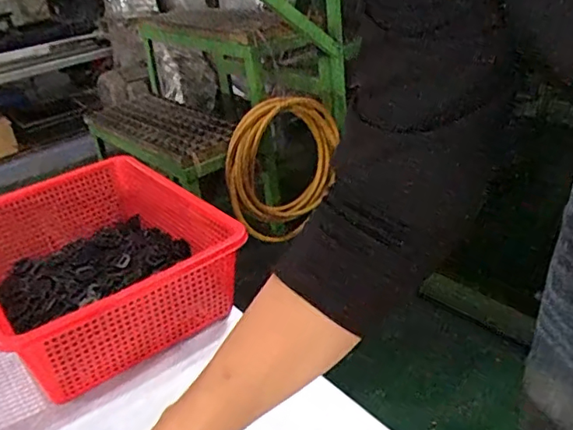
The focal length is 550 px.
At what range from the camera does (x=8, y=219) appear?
2.423 ft

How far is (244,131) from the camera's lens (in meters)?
1.37

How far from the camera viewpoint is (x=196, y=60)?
2206 mm

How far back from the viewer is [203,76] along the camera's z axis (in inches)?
86.85

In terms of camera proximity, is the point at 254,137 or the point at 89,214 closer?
the point at 89,214

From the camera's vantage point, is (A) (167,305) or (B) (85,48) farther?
(B) (85,48)

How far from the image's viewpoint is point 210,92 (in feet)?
7.27

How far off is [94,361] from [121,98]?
169.2 cm

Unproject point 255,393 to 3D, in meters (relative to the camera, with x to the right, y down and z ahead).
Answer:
(-0.021, 0.118, 0.360)

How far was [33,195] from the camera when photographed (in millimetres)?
754

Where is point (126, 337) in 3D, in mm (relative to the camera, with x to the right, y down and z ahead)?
(-164, 126, 553)

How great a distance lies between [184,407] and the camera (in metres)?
0.36

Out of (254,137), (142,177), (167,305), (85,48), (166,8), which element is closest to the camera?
(167,305)

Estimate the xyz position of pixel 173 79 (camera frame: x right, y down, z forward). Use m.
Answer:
(-0.439, -0.521, 2.116)

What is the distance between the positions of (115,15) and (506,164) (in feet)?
6.20

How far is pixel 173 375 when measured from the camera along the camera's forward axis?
1.901ft

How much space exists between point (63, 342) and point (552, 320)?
0.44 metres

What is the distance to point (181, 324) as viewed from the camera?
59.7cm

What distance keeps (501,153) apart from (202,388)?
0.73 m

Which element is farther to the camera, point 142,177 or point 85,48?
point 85,48

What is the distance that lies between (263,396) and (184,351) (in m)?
0.26

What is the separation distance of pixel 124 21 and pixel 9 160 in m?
0.81

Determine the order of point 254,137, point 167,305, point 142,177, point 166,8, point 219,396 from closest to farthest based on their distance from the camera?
point 219,396, point 167,305, point 142,177, point 254,137, point 166,8
